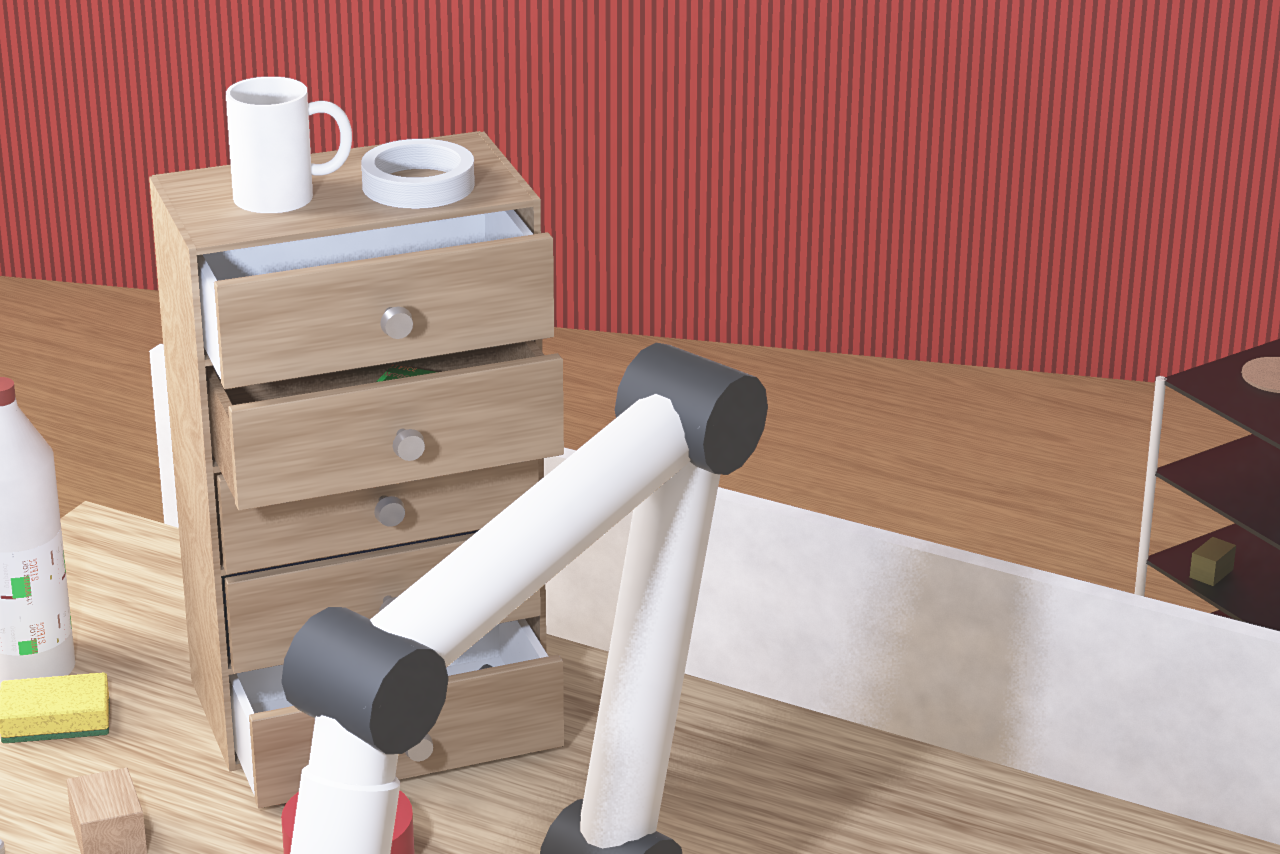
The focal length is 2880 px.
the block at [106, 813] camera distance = 2.53 meters
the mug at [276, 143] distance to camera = 2.45 meters
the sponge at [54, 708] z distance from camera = 2.71 meters
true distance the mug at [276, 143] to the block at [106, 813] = 0.61 meters
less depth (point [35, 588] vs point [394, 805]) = Point [394, 805]
